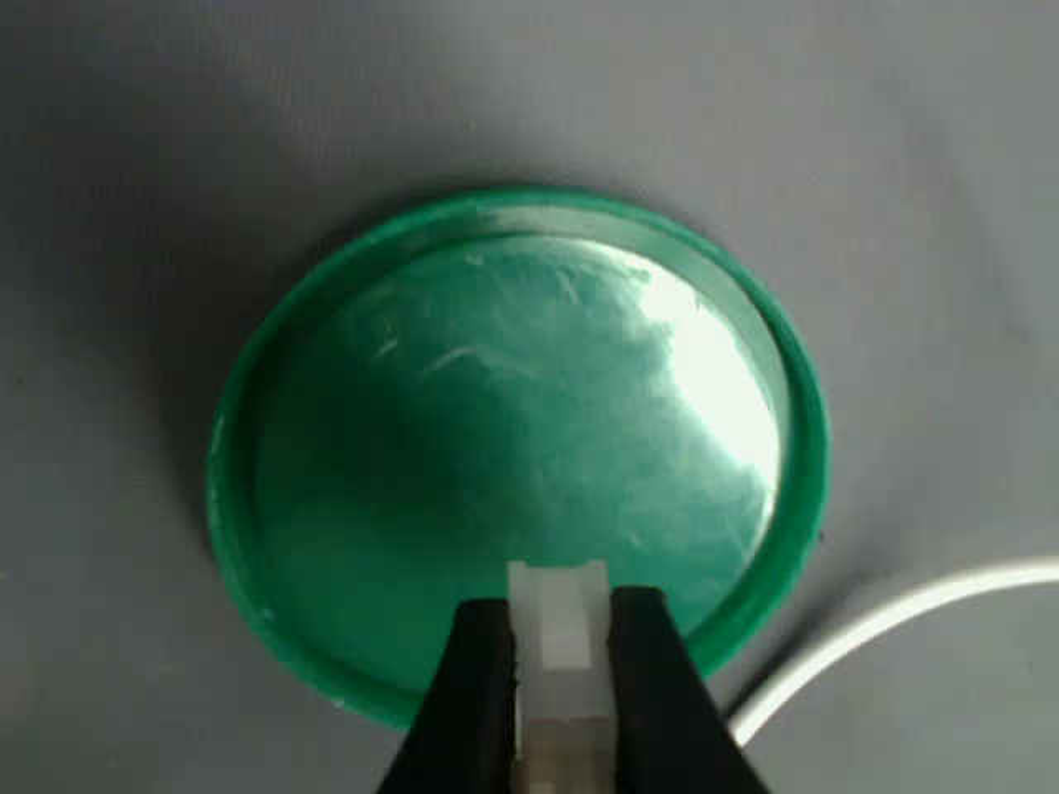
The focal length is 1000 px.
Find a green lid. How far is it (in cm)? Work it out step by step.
Location: (497, 445)
Endpoints: (207, 498), (819, 394)
Span in the image = sqrt((819 - 207)**2 + (498 - 394)**2) = 621 px
Real span ~ 8.8 cm
Distance from the camera = focal length * real span / span in the image = 1000 * 8.8 / 621 = 14.2 cm
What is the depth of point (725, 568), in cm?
15.2
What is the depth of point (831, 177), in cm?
13.2
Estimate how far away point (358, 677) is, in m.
0.158
